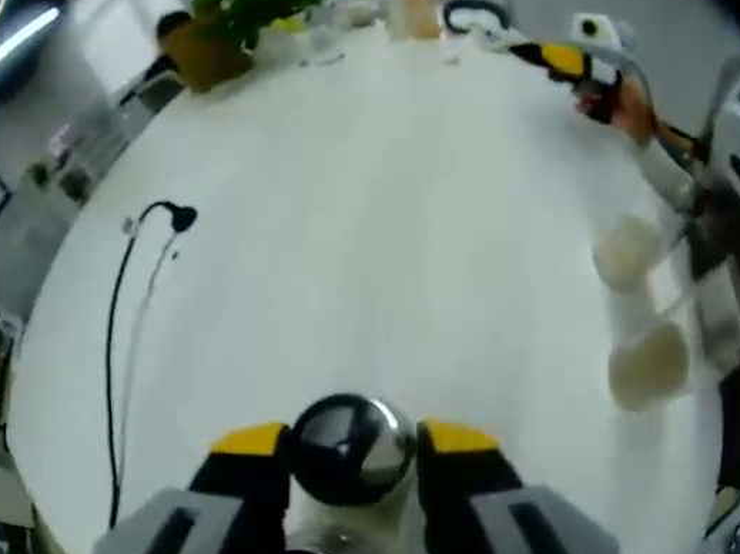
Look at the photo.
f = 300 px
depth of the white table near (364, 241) 9.8 inches
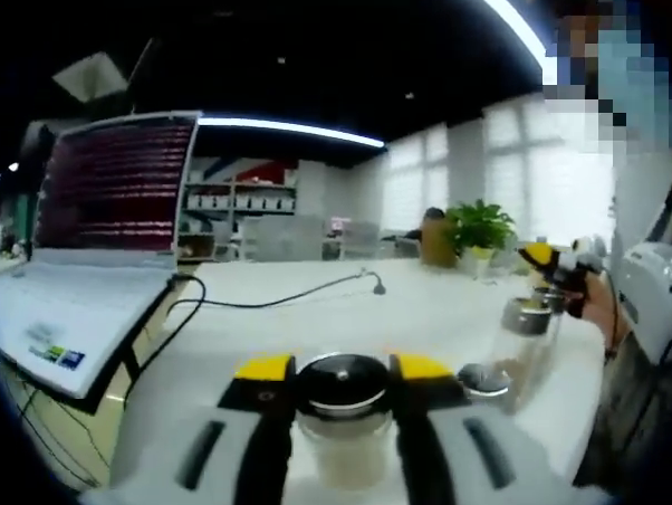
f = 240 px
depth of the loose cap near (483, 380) 4.6 inches
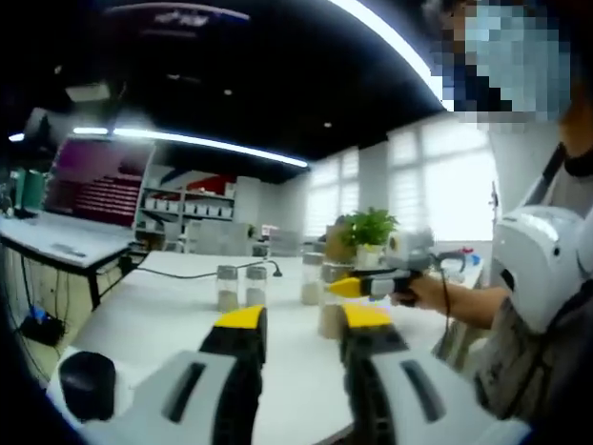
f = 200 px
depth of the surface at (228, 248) 67.8 inches
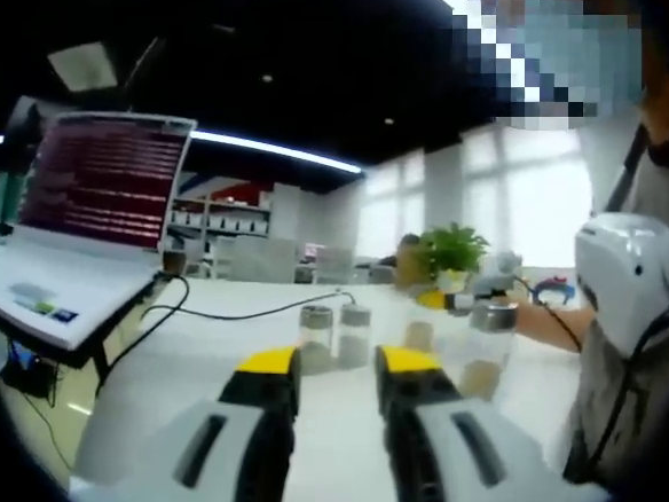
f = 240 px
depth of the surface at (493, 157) 90.2 inches
